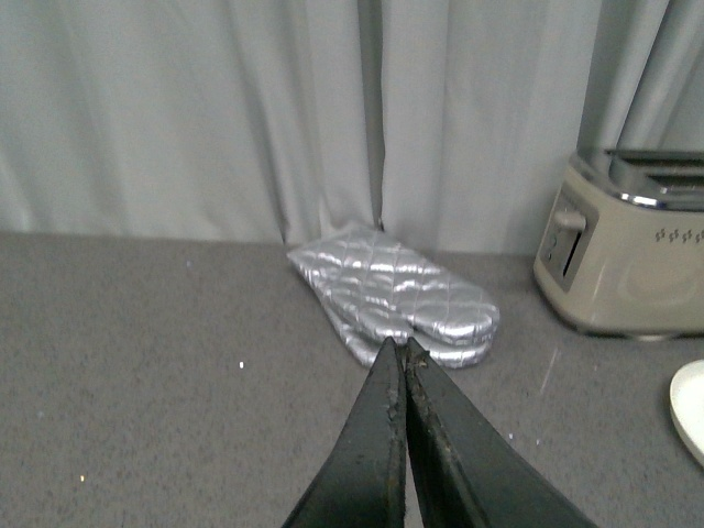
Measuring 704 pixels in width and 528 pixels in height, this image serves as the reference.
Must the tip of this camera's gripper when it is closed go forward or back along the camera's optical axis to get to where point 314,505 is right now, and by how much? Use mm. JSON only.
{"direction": "back", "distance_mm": 45}

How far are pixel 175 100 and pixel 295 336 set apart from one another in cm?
35.0

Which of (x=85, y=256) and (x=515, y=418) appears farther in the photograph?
(x=85, y=256)

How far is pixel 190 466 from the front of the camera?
1.228 feet

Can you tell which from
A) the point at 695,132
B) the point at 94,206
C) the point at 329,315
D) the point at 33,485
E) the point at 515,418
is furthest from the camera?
the point at 94,206

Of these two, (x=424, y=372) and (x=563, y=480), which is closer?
(x=424, y=372)

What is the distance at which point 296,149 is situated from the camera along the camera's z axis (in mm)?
624

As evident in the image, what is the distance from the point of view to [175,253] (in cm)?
66.0

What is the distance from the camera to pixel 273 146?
2.023ft

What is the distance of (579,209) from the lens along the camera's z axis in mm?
489

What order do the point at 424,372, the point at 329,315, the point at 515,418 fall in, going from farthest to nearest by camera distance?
the point at 329,315
the point at 515,418
the point at 424,372

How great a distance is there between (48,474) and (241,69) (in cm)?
48.0

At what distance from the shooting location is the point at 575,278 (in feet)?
1.659

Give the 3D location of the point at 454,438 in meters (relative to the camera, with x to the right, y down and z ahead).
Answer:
(0.016, 0.026, 0.068)

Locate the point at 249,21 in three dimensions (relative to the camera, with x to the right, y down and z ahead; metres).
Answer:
(-0.123, -0.300, 0.524)

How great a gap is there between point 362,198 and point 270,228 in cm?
15.2

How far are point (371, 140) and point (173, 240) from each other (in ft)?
1.144

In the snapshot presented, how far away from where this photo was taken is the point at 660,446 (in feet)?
1.336

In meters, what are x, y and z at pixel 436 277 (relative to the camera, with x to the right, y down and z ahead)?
(0.106, 0.009, 0.552)

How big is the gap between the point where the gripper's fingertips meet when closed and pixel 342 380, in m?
0.376

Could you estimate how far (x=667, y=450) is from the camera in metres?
0.404

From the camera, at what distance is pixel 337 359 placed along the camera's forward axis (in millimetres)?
492

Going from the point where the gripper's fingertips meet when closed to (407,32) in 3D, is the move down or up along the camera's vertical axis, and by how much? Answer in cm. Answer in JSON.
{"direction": "up", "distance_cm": 29.3}

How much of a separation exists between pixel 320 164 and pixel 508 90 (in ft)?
0.867

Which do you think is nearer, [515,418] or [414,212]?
[515,418]

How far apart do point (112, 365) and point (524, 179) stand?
1.848ft

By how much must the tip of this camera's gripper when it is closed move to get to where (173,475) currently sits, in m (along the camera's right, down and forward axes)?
(-0.161, 0.154, 0.265)
